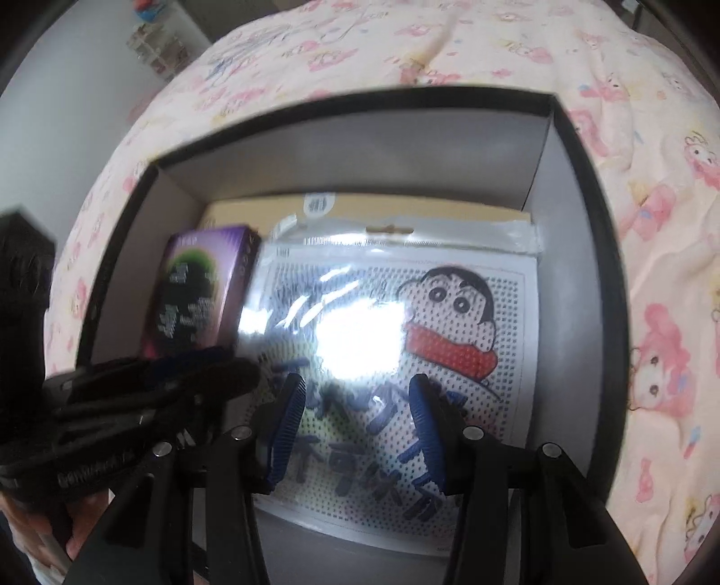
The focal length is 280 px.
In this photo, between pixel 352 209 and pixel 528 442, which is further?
pixel 352 209

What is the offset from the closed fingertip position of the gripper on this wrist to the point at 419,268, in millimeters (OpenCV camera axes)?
(30, -58, 10)

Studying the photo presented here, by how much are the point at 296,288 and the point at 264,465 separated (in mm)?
107

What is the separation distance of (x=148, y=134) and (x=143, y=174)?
538 millimetres

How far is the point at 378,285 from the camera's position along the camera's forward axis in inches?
5.65

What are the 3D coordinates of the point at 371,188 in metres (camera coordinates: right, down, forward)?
(0.010, -0.082, 0.175)

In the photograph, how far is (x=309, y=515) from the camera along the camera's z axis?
4.80 inches

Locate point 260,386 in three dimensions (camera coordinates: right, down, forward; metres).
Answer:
(-0.055, 0.043, 0.149)

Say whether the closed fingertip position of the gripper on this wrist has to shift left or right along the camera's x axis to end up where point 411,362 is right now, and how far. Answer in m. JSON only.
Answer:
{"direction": "right", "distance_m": 0.024}

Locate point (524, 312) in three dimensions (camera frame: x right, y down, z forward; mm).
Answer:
(82, 0, 120)

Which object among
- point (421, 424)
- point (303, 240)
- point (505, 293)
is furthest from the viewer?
point (303, 240)

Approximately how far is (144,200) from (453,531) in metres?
0.305

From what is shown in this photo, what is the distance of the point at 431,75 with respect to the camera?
0.213 meters

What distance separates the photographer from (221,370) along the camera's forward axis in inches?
4.04

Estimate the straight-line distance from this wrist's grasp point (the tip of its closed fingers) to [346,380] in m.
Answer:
0.010

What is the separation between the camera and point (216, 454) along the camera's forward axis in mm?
65

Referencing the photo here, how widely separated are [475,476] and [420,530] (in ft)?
0.250

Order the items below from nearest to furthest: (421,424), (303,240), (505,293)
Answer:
1. (421,424)
2. (505,293)
3. (303,240)

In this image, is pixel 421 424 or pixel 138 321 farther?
pixel 138 321

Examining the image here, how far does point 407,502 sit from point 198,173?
0.848ft

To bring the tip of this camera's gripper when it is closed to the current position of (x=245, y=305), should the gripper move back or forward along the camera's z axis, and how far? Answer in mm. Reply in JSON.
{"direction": "forward", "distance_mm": 37}

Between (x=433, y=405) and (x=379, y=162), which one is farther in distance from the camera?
(x=379, y=162)

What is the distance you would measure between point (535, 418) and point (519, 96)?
151mm

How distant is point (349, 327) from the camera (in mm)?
142

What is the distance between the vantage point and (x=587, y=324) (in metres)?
0.072

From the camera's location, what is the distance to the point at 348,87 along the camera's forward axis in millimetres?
242

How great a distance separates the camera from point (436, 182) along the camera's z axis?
6.08 inches
